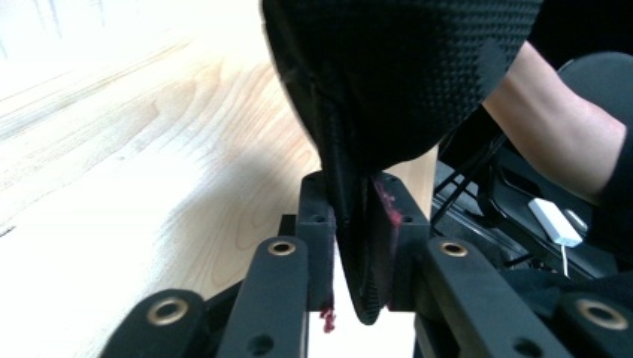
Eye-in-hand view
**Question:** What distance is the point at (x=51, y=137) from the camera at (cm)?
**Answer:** 21.5cm

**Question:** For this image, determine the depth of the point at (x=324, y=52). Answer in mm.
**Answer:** 71mm

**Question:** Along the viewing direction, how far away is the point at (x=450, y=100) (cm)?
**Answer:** 8.6cm

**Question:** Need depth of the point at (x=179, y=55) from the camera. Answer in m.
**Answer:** 0.322m

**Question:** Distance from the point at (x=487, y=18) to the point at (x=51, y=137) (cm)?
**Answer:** 26.0cm

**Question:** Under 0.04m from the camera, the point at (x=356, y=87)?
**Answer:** nope

